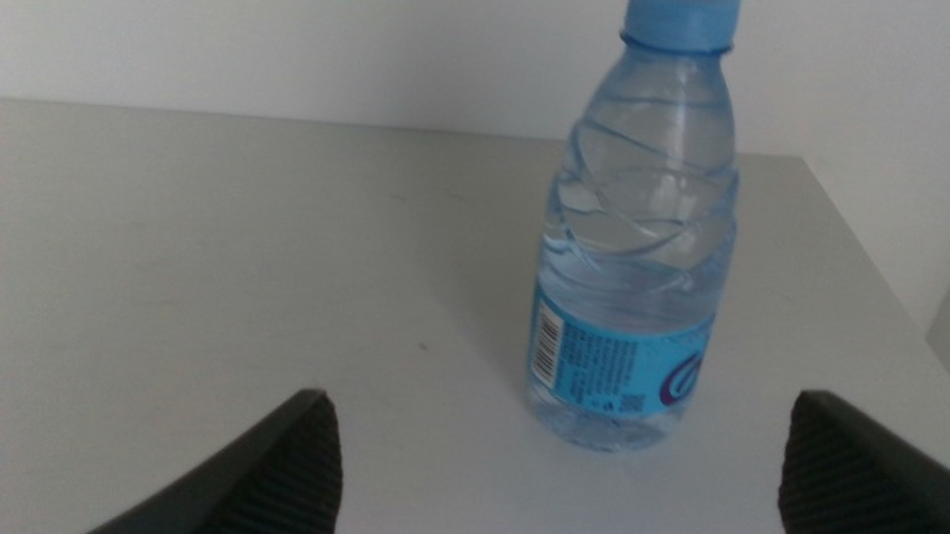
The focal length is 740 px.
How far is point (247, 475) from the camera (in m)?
0.087
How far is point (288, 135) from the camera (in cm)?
47.8
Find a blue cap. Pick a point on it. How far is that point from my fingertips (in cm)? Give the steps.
Where the fingertips would meet: at (566, 438), depth ≈ 11.9 cm
Blue cap: at (681, 18), depth ≈ 19.9 cm
Ahead = object depth − fingertip depth = 19.9 − 11.9 = 8.0 cm
Right of the fingertips ≈ 3.5 cm
Down from the fingertips ≈ -9.1 cm
Straight-line distance = √(ahead² + right² + down²) = √(8.0² + 3.5² + (-9.1)²) = 12.6 cm
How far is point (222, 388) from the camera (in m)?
0.289
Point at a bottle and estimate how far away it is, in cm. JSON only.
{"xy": [636, 242], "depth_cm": 22.2}
